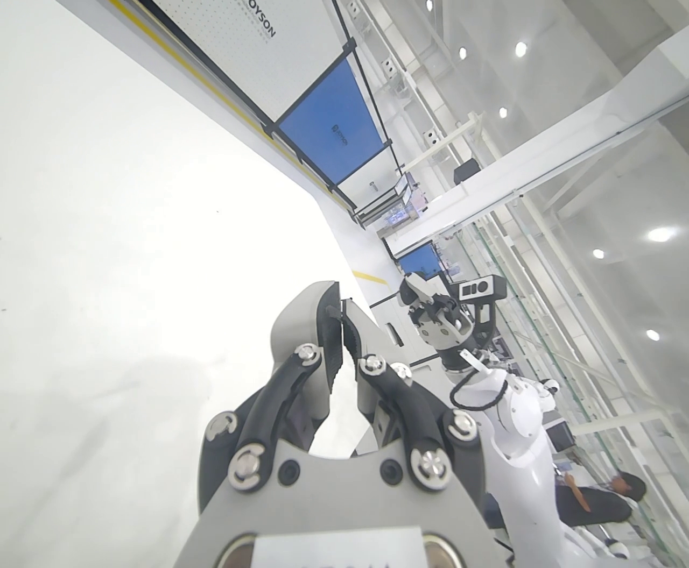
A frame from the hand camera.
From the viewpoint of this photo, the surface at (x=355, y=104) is 2.30 metres away.
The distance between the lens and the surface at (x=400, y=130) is 3.98 metres.
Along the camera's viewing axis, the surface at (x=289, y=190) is 0.58 metres out.
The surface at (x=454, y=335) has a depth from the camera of 0.34 metres.
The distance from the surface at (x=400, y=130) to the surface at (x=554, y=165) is 2.46 metres.
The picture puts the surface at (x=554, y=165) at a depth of 2.29 metres.
